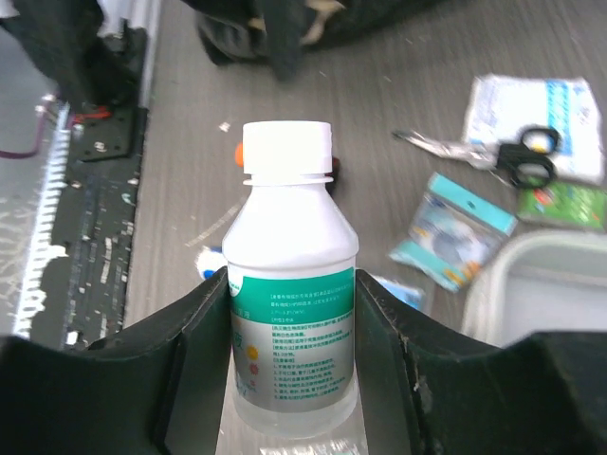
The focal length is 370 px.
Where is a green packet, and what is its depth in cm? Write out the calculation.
Location: (563, 204)
Edge pixels: (559, 225), (565, 183)
Span in pixels = sqrt((565 - 559)**2 + (225 - 183)**2) = 42 px
True span ~ 3.7 cm
Distance = focal length * true span / span in pixels = 370 * 3.7 / 42 = 32.6 cm
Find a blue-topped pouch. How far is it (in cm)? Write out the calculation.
Location: (458, 229)
Edge pixels: (415, 216), (489, 257)
Span in pixels = sqrt((489 - 415)**2 + (257 - 216)**2) = 85 px
True span ~ 7.0 cm
Distance = focal length * true span / span in pixels = 370 * 7.0 / 85 = 30.5 cm
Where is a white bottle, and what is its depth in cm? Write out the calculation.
Location: (289, 244)
Edge pixels: (290, 121), (290, 437)
Span in pixels = 437 - 121 = 316 px
True span ~ 9.8 cm
Distance = focal length * true span / span in pixels = 370 * 9.8 / 316 = 11.5 cm
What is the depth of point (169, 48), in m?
0.488
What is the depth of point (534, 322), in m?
0.292
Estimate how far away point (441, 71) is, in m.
0.394
